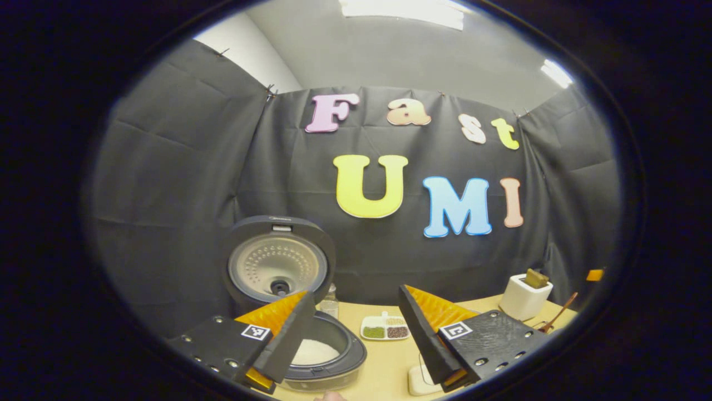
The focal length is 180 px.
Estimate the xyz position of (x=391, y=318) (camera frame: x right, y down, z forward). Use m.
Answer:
(0.137, 0.530, 0.572)

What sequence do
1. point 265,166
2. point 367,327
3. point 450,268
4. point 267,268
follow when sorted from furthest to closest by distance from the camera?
point 265,166 → point 450,268 → point 367,327 → point 267,268

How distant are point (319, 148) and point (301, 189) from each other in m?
0.28

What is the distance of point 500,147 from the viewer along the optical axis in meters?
0.78

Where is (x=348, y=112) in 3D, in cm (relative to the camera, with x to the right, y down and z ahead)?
(-5.6, -63.2, 95.1)

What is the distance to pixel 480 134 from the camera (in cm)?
81.1

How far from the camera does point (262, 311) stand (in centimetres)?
9.1

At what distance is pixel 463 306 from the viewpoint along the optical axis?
60.6cm

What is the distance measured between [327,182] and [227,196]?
22.19 inches

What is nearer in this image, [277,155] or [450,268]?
[450,268]

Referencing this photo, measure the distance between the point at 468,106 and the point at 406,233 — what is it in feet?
3.34

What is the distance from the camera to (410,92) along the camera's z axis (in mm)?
906

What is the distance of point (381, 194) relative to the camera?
858 mm

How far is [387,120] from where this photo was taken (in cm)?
90.9

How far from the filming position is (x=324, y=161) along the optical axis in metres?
0.90

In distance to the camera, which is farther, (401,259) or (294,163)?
(294,163)

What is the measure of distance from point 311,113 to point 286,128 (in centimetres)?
19.2

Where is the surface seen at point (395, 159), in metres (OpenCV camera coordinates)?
(0.193, -0.256, 0.859)

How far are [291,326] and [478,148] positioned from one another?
112.7cm

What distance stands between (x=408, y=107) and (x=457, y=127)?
324mm

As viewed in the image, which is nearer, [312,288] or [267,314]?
[267,314]

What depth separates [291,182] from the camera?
87.7 cm

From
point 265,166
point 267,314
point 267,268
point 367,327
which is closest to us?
point 267,314
